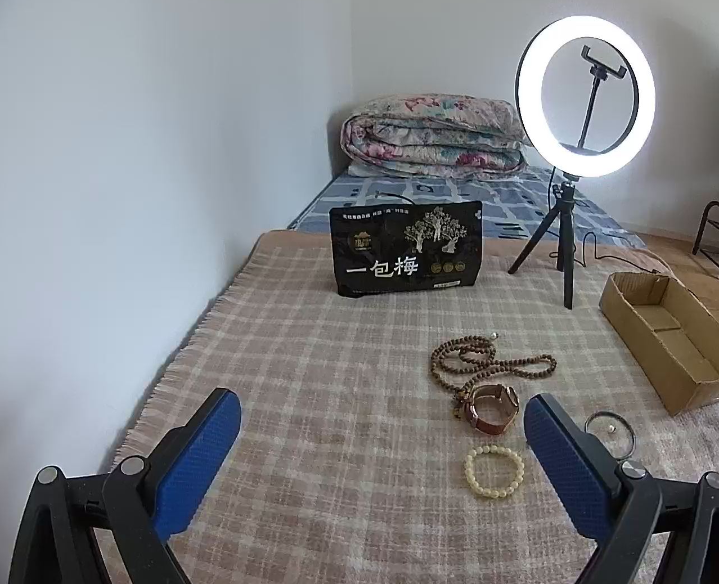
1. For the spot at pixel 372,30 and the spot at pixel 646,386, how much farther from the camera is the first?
39.4 inches
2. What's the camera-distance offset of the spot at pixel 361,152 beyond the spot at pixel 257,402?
33.1 inches
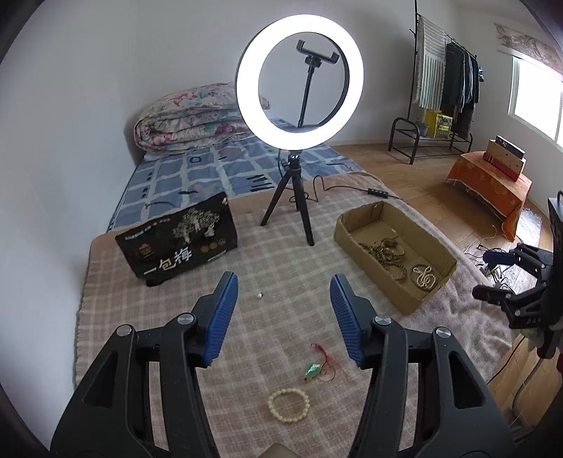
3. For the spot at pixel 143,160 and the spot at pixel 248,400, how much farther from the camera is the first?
30.5 inches
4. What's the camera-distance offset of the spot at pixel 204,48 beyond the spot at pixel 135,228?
28.5 inches
